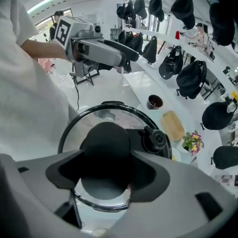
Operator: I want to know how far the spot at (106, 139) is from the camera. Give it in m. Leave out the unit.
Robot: 0.094
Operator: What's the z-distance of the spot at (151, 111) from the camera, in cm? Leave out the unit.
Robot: 43.7
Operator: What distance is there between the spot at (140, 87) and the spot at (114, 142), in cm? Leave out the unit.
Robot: 127.3
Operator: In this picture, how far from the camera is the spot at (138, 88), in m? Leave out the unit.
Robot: 1.160
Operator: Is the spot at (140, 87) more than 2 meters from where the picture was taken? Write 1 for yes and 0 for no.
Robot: 0
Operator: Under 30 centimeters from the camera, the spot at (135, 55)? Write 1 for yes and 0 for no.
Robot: 1
